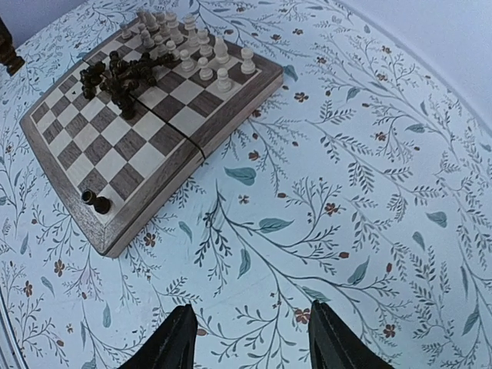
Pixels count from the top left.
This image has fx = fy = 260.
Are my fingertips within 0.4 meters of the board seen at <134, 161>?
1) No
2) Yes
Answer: 2
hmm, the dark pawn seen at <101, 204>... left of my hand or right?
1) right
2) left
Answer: 2
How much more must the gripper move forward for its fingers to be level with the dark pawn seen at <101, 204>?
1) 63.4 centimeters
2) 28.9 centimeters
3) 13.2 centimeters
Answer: 3
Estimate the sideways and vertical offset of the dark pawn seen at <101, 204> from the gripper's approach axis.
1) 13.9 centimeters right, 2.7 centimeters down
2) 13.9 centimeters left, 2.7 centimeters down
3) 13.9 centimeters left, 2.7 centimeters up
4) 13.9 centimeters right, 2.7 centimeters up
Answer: 2
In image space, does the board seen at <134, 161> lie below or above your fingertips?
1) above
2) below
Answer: 1
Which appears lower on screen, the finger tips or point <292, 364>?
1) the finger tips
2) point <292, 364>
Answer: 2
